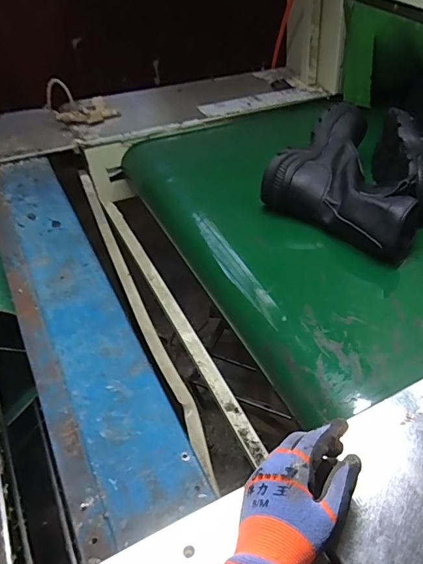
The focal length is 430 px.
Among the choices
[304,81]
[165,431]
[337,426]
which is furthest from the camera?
[304,81]

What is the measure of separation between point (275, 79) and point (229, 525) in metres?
1.167

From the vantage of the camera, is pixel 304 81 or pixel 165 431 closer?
pixel 165 431

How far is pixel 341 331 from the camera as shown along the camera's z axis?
55.5cm

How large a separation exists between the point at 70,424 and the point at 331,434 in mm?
287

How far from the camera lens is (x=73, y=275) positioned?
2.278 feet

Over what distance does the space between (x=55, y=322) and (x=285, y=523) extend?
0.425 m

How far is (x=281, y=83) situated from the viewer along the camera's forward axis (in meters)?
1.234

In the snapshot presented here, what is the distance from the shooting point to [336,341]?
542mm

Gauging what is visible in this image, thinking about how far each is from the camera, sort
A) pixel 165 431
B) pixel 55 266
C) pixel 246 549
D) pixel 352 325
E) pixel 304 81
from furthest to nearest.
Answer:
pixel 304 81, pixel 55 266, pixel 352 325, pixel 165 431, pixel 246 549

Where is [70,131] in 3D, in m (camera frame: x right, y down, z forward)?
(-0.292, -0.315, 1.090)

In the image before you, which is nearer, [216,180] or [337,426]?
[337,426]

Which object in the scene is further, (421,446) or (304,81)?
(304,81)

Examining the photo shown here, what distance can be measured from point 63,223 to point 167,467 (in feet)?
1.670

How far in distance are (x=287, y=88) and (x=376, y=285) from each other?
2.448 ft

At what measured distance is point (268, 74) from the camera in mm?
1299

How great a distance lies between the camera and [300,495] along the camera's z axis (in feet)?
1.026

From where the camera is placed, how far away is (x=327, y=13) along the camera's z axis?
3.704 ft

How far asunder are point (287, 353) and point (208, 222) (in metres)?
0.335

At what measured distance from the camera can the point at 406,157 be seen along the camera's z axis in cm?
71.1

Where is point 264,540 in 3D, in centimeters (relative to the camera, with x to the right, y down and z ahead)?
(4.0, 19.5, 29.8)

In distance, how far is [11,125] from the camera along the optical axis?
1.115 metres

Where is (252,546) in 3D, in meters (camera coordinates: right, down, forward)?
(0.031, 0.199, 0.300)
